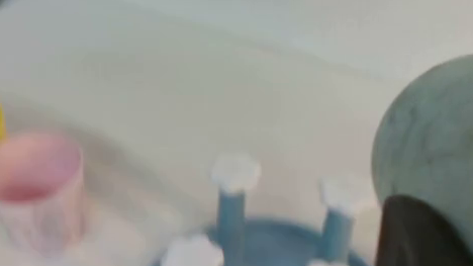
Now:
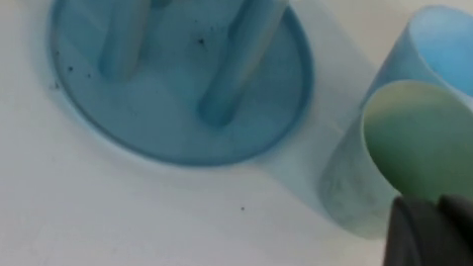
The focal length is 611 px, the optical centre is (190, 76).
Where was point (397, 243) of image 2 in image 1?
on the gripper
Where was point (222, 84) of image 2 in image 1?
out of view
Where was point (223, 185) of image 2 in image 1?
out of view
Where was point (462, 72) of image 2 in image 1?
out of view
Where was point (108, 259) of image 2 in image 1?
out of view
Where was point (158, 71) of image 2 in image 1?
out of view
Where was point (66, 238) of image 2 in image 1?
out of view
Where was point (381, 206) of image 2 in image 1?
out of view
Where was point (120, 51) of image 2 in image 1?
out of view
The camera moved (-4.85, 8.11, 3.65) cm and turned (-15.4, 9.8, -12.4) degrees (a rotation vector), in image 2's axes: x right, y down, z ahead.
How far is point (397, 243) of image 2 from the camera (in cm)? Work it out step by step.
Match in image 1: it moves with the camera, so can't triangulate
Depth: about 11.1 cm
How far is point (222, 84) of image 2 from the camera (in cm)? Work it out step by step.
Match in image 1: out of view, so can't triangulate
Depth: about 36.8 cm
